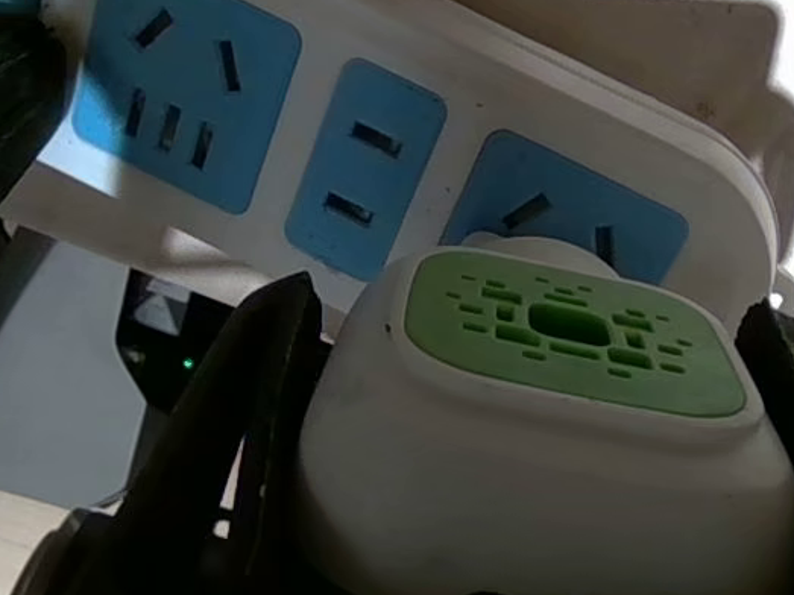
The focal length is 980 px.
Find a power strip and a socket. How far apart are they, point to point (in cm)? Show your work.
Power strip: pixel (319, 119), depth ≈ 17.8 cm
Socket: pixel (380, 131), depth ≈ 17.8 cm
Difference in the image plane ≈ 1.1 cm
Depth difference = 17.8 − 17.8 = 0.0 cm
Straight-line distance = √(difference in the image plane² + depth difference²) = √(1.1² + 0.0²) = 1.1 cm
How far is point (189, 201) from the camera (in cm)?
19.1
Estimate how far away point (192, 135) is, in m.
0.18
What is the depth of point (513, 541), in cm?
8.2
